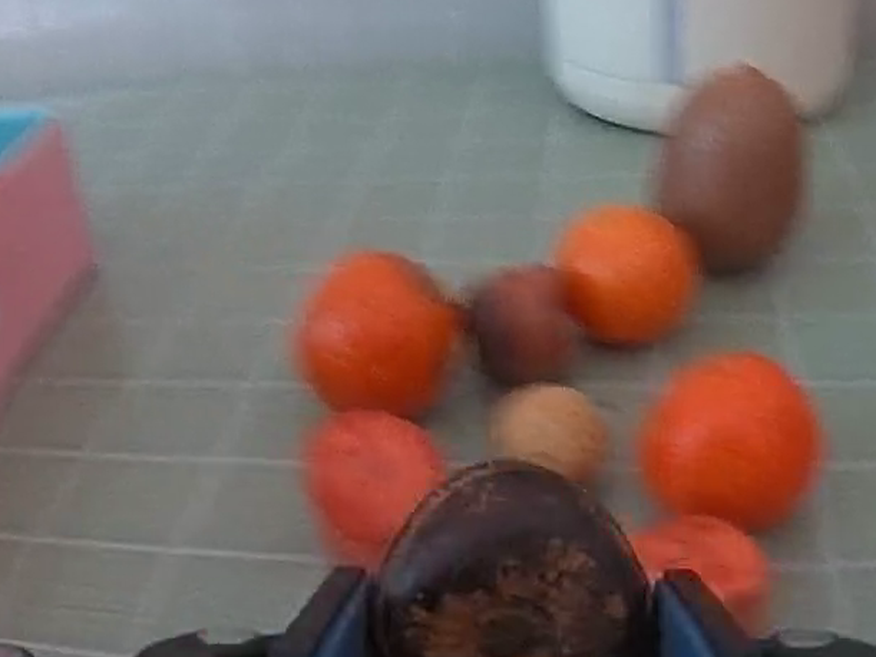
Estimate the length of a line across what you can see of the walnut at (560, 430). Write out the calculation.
Physical size: about 2.7 cm
Opposite edges: (494, 410), (609, 445)
Apparent size = sqrt((609 - 494)^2 + (445 - 410)^2) = 120 px
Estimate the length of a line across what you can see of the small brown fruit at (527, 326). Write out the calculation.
Physical size: about 2.6 cm
Opposite edges: (472, 345), (569, 312)
Apparent size = sqrt((569 - 472)^2 + (345 - 312)^2) = 102 px
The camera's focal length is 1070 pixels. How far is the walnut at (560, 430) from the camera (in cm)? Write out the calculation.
Depth = focal length * physical size / apparent size = 1070 * 2.7 / 120 = 24.1 cm
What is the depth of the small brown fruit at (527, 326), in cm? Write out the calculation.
Depth = focal length * physical size / apparent size = 1070 * 2.6 / 102 = 27.3 cm
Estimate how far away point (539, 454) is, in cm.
23.1
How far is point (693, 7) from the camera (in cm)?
38.1
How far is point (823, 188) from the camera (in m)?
0.366
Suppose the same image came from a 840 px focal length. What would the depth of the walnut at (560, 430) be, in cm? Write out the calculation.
Depth = focal length * physical size / apparent size = 840 * 2.7 / 120 = 18.9 cm
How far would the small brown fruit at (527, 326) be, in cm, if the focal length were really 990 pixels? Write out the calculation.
Depth = focal length * physical size / apparent size = 990 * 2.6 / 102 = 25.2 cm
